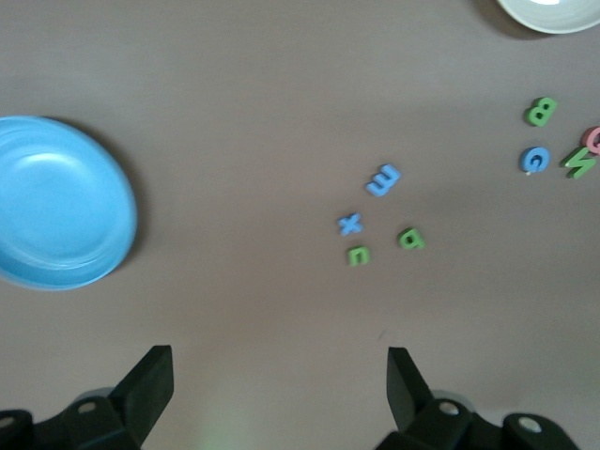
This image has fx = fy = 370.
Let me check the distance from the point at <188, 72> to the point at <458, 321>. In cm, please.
48.7
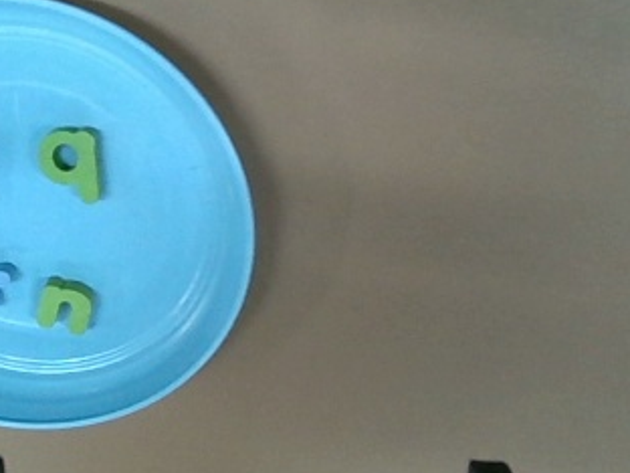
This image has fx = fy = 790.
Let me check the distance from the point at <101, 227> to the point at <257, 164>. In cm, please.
7.5
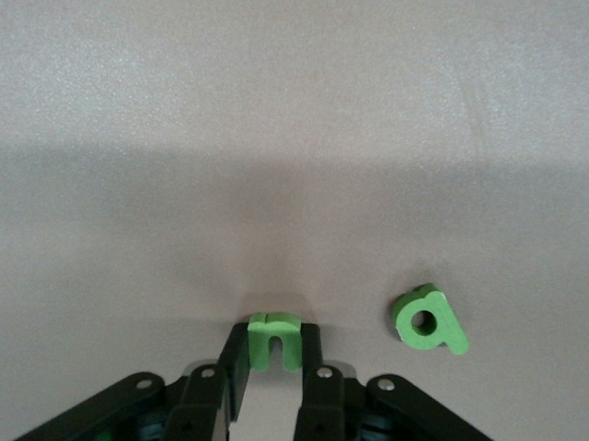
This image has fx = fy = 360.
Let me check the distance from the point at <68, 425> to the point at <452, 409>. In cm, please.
15.4
